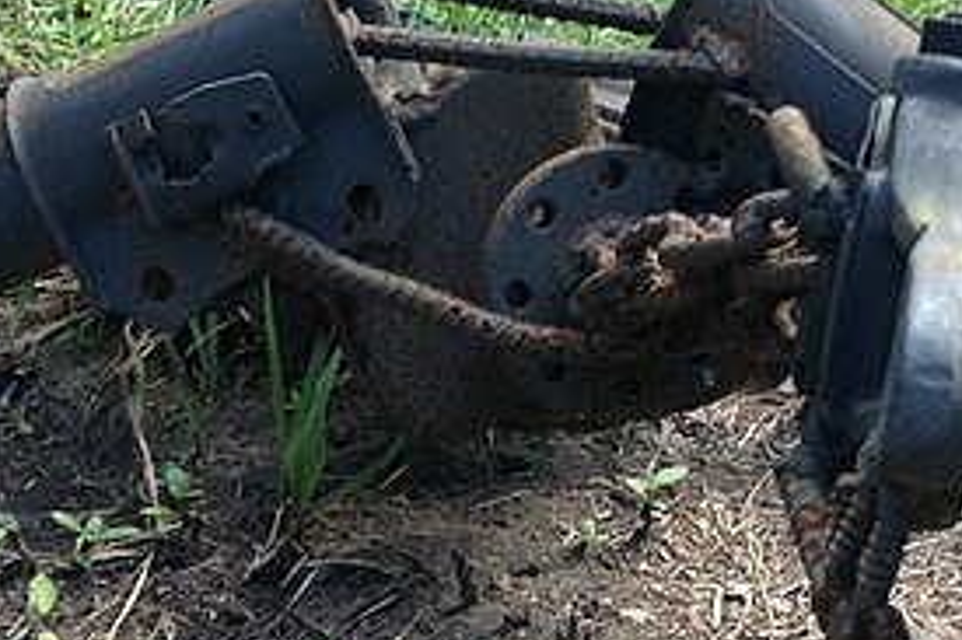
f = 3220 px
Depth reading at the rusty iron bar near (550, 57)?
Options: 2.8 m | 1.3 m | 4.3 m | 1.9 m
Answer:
1.3 m
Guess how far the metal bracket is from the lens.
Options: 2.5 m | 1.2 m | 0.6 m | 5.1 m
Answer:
1.2 m
